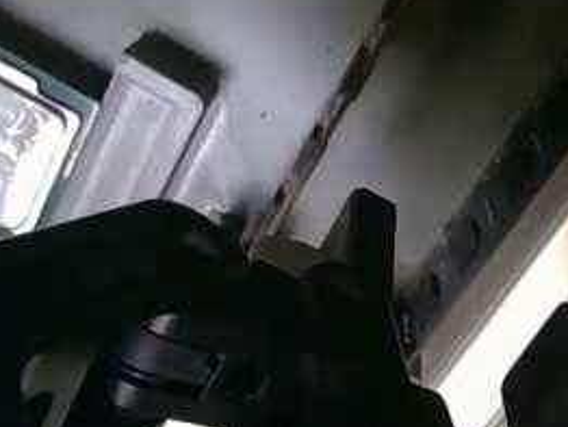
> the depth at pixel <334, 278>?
About 11.6cm from the camera.
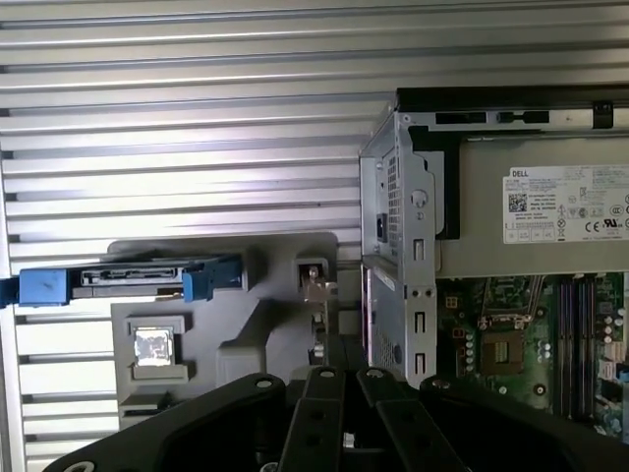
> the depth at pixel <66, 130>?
About 36.6cm from the camera.
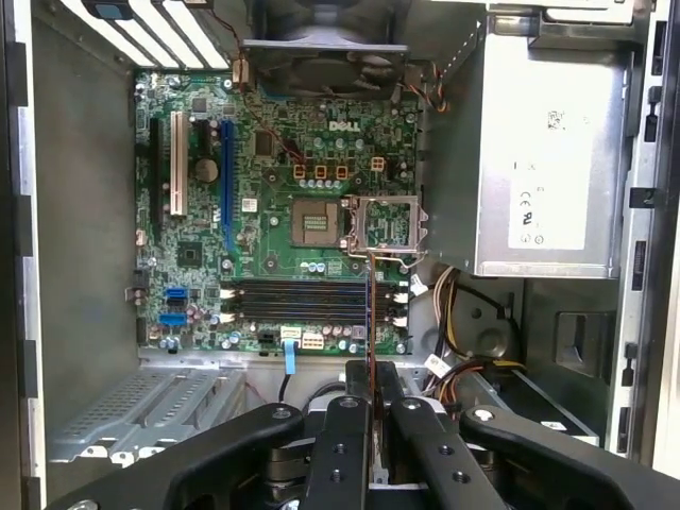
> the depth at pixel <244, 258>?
About 37.2cm from the camera.
